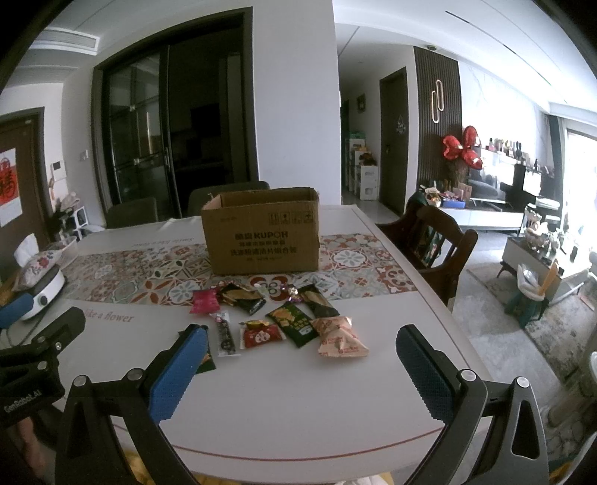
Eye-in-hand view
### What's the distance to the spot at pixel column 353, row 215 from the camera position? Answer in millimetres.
790

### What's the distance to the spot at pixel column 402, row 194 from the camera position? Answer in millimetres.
2806

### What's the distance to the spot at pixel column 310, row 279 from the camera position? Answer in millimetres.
455

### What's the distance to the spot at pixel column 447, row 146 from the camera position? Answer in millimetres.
2022

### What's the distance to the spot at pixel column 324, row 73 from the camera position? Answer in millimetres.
1210

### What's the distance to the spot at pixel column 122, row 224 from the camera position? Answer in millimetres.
890

